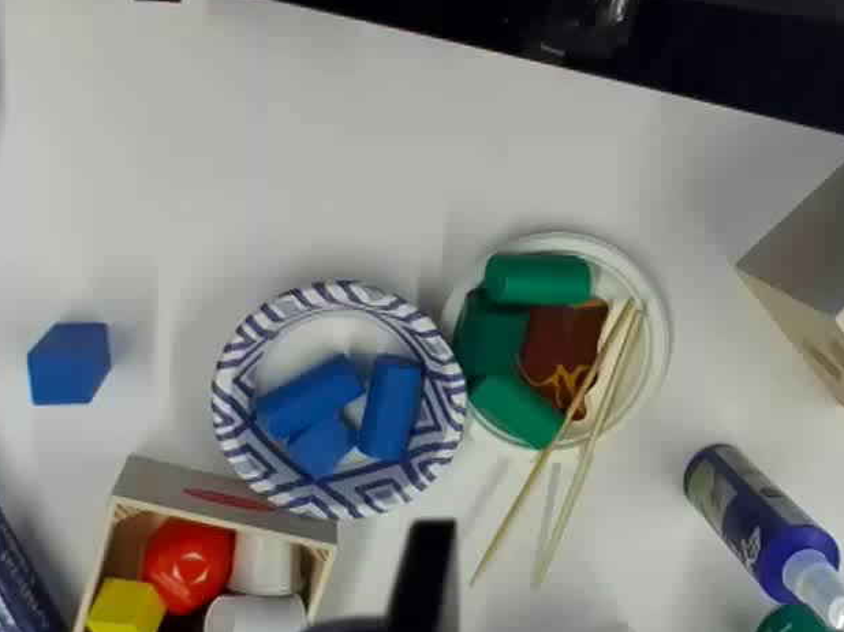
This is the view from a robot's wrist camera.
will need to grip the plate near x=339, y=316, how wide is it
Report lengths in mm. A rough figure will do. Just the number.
150
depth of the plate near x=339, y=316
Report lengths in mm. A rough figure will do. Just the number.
618
